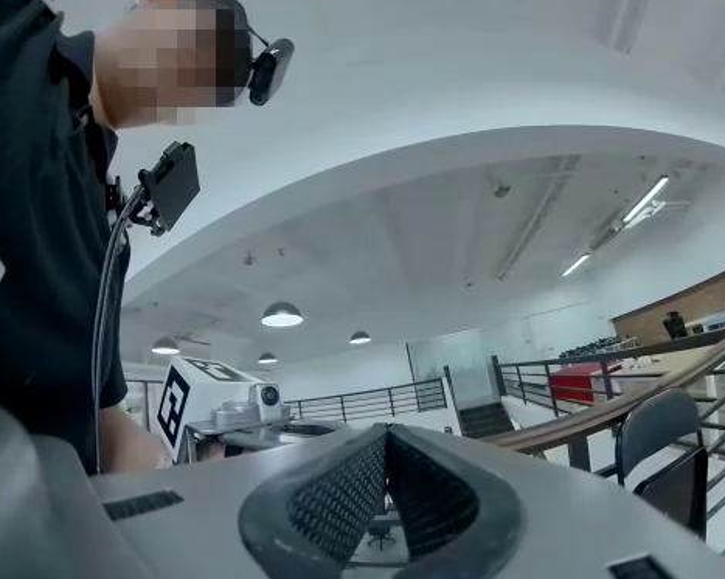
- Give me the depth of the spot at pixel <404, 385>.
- around 607 cm
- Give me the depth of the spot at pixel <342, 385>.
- around 656 cm
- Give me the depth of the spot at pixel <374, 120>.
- around 100 cm
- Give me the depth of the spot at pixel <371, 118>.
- around 100 cm
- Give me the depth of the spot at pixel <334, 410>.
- around 632 cm
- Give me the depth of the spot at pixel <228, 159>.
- around 123 cm
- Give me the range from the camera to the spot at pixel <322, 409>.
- around 641 cm
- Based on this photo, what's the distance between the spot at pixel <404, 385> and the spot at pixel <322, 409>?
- around 255 cm
